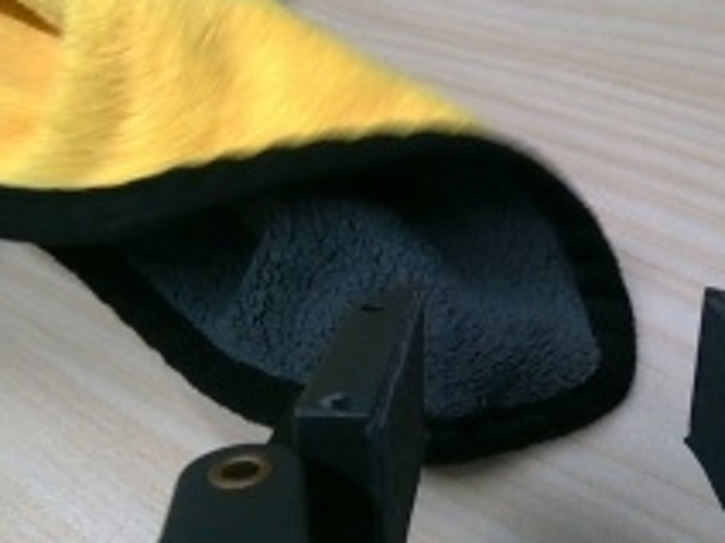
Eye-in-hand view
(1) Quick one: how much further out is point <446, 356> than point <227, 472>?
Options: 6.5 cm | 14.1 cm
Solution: 6.5 cm
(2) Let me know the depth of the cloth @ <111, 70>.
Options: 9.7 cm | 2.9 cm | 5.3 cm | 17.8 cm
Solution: 17.8 cm
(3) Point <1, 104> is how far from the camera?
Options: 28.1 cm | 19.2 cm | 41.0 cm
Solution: 19.2 cm
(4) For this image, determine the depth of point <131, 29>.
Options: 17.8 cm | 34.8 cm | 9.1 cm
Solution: 17.8 cm
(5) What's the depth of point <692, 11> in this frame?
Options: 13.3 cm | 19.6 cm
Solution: 19.6 cm
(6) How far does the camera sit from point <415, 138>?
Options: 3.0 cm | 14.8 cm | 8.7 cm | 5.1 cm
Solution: 14.8 cm
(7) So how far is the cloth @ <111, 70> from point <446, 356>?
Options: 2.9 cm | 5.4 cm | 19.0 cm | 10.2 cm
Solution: 10.2 cm
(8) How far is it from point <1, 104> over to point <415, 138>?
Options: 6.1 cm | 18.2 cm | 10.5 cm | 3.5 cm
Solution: 10.5 cm
